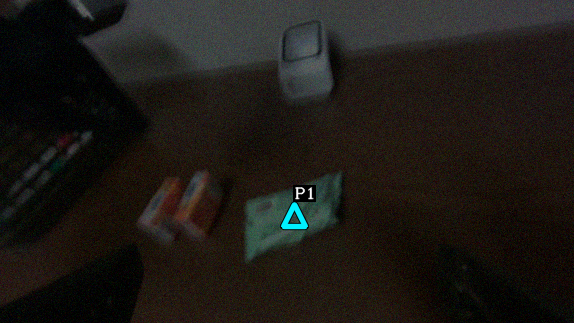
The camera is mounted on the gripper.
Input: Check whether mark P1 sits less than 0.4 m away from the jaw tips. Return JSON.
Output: {"result": true}
